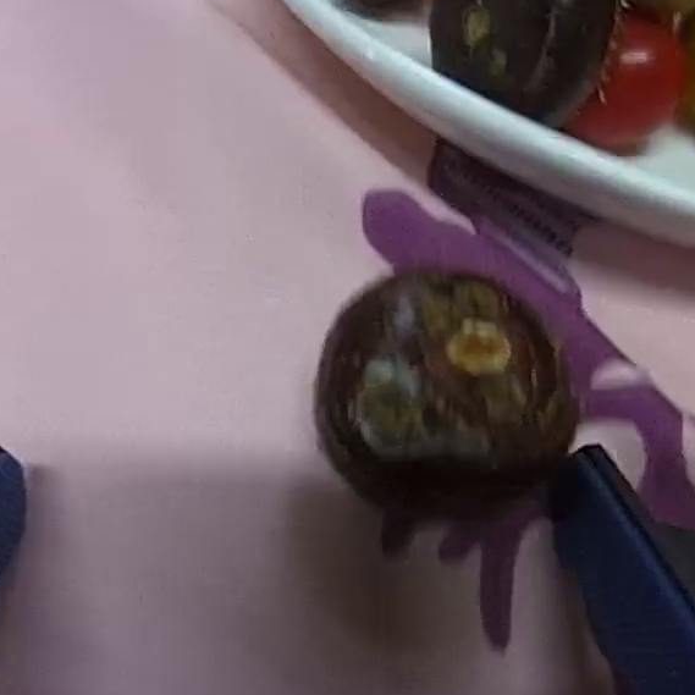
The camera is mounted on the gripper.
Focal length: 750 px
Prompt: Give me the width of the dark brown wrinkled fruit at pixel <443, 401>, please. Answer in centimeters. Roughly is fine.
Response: Roughly 4 centimeters.

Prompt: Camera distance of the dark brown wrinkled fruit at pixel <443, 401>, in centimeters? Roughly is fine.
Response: Roughly 10 centimeters.

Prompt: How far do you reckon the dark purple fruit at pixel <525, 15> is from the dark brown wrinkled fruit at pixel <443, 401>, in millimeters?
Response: Roughly 69 millimeters.

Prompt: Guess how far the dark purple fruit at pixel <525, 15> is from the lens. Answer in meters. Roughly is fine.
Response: Roughly 0.12 meters.

